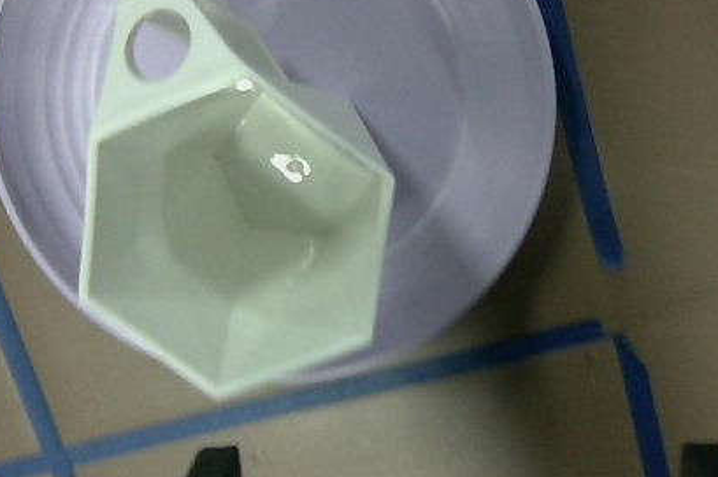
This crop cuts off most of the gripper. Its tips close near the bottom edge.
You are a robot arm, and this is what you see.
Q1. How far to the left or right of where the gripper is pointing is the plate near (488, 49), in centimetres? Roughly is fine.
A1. 2 centimetres to the right

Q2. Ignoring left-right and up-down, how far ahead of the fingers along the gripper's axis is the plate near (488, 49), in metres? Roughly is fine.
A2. 0.15 metres

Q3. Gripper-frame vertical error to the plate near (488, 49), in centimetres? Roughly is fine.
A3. 9 centimetres up

